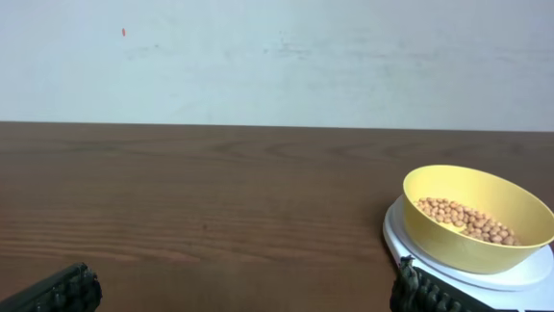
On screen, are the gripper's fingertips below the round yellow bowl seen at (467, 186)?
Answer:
yes
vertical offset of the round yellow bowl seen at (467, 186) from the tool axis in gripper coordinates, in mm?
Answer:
81 mm down
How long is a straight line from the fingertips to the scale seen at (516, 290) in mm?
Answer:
297 mm
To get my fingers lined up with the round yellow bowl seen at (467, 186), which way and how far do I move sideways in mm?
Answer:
228 mm right
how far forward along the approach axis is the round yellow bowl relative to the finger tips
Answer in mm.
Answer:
213 mm
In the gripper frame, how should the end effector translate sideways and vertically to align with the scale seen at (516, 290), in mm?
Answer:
233 mm right and 136 mm down
